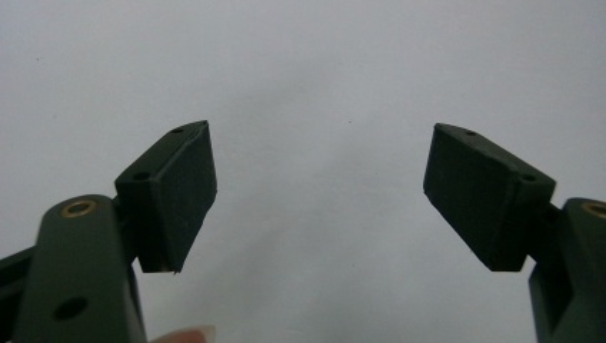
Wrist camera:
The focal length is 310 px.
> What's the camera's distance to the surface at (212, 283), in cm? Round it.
14 centimetres
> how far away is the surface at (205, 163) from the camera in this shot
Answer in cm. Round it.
10 centimetres
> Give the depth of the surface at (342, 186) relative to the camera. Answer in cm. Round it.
16 centimetres
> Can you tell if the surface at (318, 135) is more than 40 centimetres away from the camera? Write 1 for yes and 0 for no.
0
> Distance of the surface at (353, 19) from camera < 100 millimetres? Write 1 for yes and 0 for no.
0
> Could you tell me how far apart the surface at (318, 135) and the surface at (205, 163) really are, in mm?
85 millimetres
